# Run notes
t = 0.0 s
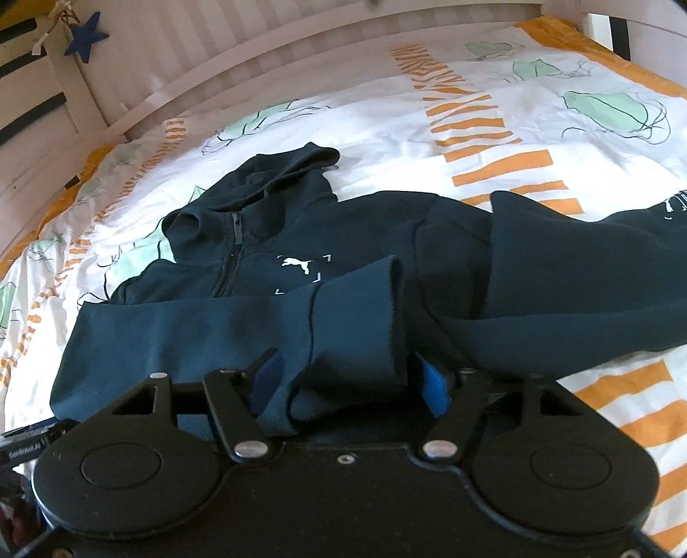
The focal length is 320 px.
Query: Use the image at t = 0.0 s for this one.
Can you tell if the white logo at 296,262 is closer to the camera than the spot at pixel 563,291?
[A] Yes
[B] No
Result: B
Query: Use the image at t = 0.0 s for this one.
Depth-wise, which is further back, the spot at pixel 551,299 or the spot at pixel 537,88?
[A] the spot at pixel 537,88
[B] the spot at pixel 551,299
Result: A
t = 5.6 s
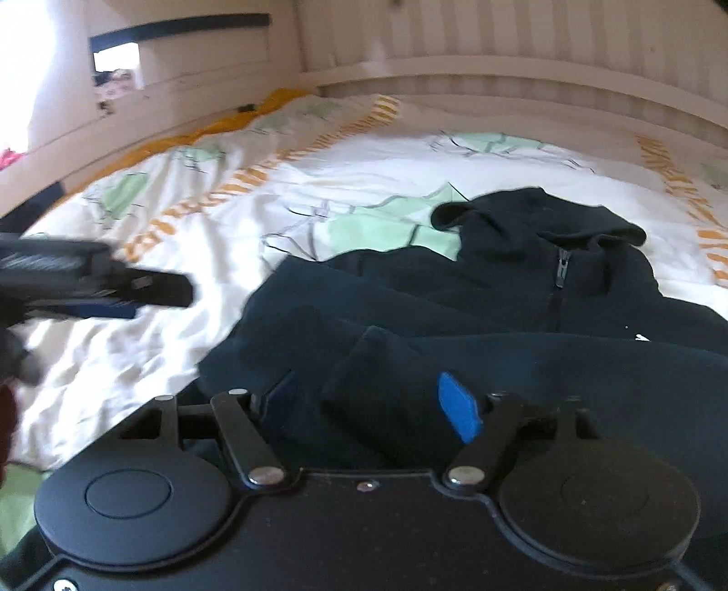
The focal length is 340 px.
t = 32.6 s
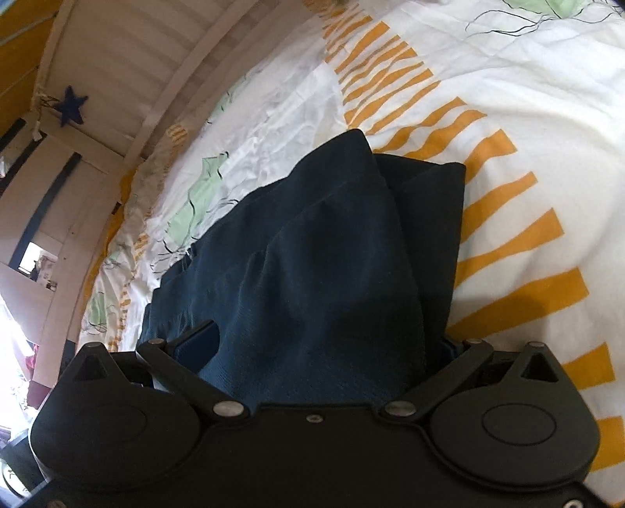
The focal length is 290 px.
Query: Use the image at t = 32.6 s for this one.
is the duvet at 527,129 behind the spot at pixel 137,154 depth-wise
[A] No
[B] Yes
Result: A
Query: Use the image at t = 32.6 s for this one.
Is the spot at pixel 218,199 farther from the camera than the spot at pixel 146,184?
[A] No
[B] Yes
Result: A
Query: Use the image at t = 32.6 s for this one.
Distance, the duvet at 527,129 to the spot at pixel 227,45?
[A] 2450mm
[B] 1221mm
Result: B
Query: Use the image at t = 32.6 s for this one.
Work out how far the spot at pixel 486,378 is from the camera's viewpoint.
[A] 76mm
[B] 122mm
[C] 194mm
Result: A
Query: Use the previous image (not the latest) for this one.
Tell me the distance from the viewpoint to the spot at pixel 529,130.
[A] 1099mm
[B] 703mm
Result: B
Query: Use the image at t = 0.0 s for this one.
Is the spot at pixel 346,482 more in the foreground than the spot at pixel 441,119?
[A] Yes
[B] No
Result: A
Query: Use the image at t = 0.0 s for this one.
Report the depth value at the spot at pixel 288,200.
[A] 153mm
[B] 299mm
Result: B
